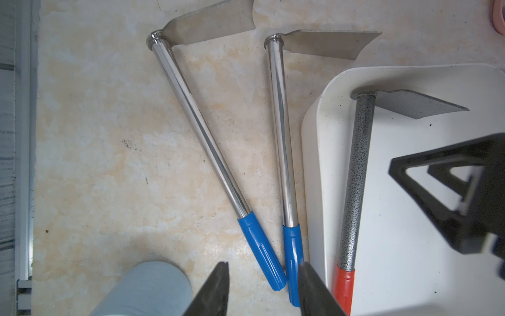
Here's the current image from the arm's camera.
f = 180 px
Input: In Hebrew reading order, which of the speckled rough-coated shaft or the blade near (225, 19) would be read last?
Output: The blade.
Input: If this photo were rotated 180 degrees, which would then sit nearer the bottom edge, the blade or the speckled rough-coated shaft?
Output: The blade.
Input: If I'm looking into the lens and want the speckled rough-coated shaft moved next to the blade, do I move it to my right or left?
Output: Right.
